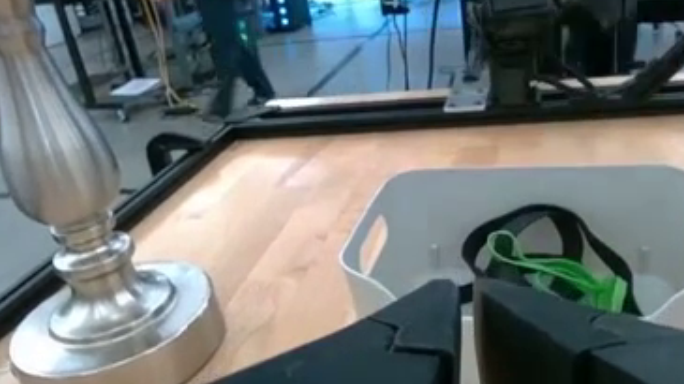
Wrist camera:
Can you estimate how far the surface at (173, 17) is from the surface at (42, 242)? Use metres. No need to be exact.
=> 1.91 metres
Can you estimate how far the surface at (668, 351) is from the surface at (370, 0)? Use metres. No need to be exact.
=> 4.49 metres
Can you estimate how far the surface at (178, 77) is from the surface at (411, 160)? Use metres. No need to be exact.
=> 3.72 metres
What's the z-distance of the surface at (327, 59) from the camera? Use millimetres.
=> 3956 millimetres
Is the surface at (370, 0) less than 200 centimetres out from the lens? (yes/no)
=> no
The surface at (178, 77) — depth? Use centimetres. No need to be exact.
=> 413 centimetres
